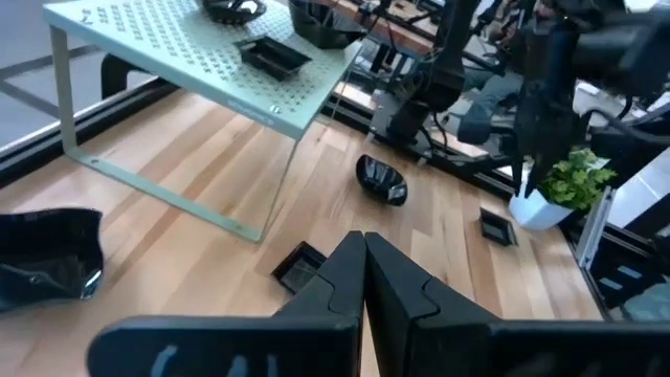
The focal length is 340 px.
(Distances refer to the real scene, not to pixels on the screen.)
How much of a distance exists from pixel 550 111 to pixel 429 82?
211 millimetres

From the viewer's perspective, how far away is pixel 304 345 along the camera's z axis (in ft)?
0.115

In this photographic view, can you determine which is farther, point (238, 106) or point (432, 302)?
point (238, 106)

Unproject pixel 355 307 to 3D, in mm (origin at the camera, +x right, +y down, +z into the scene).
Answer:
(3, 21, 61)

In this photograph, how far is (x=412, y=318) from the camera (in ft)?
0.197

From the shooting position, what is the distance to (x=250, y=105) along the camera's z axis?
277mm

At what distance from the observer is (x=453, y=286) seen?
0.435m

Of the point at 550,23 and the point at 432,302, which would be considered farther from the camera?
the point at 550,23

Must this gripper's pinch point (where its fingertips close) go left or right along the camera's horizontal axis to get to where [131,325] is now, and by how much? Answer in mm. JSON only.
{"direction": "left", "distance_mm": 31}

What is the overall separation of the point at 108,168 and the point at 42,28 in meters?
2.431

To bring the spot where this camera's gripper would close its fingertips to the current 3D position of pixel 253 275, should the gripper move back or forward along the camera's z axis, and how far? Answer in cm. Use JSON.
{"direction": "forward", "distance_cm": 23.0}

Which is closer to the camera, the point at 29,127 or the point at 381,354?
the point at 381,354

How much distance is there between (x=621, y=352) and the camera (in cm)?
3.6

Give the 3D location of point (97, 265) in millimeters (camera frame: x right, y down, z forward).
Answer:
(-188, 58, 264)

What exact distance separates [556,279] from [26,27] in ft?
9.241

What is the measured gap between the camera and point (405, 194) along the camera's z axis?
502 millimetres

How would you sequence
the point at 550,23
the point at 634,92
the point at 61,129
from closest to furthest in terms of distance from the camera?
the point at 634,92, the point at 61,129, the point at 550,23

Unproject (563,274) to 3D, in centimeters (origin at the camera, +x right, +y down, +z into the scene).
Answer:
(37.0, 13.7, 54.9)

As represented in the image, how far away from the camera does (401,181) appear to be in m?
0.523

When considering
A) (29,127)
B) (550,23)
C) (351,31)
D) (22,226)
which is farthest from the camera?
(29,127)

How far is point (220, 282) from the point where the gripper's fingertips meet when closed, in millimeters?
253

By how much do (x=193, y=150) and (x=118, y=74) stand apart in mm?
171

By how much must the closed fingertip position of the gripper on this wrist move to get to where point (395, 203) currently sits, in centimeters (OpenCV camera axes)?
(7.3, -0.1, 37.9)

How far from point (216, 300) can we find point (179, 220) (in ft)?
0.328

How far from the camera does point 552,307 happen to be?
478 millimetres

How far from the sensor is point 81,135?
14.74 inches

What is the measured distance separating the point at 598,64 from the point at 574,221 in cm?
40.7
